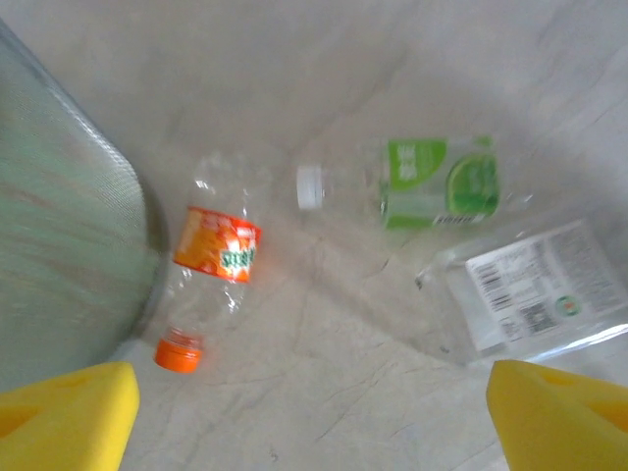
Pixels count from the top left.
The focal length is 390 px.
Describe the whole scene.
A camera looks down at a grey, marbled surface where a bottle with an orange cap, a bottle with a white cap and a clear plastic package are lying. Part of a pale greenish, rounded object fills the left edge. Two yellow gripper fingers come in from the bottom corners.

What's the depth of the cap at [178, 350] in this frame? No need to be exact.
approx. 259 millimeters

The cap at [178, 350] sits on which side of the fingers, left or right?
left

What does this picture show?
Two clear plastic bottles and a clear plastic package with a white label lie on a pale grey surface, with yellow gripper fingers at the bottom edge.

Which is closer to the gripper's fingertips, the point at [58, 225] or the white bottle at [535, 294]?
the point at [58, 225]

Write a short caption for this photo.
Plastic bottles and packaging near a gripper

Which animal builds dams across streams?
The beaver

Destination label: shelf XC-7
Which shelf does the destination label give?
The label gives shelf XC-7.

